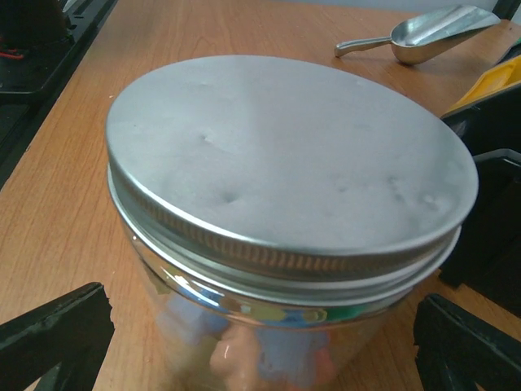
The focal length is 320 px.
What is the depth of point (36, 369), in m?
0.065
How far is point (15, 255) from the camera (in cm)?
15.6
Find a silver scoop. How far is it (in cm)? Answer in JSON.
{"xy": [422, 37], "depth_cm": 37.5}
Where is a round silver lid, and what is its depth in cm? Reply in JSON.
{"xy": [286, 169], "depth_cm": 6.1}
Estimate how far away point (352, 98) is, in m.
0.088
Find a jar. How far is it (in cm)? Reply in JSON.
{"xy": [290, 195], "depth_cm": 5.6}
